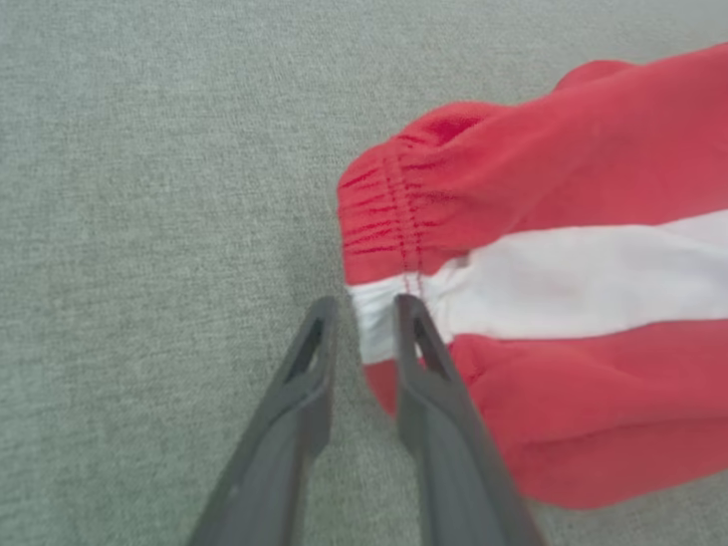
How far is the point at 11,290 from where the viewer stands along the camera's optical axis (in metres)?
0.126

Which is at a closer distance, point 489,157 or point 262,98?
point 489,157

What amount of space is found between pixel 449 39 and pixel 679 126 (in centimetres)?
13.1

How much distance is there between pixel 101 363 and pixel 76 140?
7.8cm

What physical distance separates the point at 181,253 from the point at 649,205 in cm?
13.5

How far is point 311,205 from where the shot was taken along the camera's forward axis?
0.161 meters

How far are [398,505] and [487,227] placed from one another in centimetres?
7.6

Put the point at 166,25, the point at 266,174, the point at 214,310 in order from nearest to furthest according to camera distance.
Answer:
the point at 214,310 < the point at 266,174 < the point at 166,25

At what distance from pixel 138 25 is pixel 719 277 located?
8.77 inches

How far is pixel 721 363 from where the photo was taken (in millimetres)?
131

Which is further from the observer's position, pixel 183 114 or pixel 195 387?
pixel 183 114

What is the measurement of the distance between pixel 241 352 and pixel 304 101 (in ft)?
0.341

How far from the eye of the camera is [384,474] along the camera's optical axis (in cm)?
12.7

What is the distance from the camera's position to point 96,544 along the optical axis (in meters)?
0.105

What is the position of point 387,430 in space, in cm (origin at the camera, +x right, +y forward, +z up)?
(0.7, 13.1, -4.4)

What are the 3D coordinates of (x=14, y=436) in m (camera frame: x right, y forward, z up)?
(-0.084, 0.110, -0.039)

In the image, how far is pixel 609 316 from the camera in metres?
0.129

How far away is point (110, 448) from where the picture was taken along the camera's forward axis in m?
0.114

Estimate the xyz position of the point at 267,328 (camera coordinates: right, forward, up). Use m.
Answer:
(-0.028, 0.137, -0.016)

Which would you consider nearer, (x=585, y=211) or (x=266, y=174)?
(x=585, y=211)

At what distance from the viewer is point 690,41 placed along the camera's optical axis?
1.004 feet

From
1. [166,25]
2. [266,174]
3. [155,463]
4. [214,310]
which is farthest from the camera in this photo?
[166,25]

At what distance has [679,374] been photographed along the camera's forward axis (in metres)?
0.127
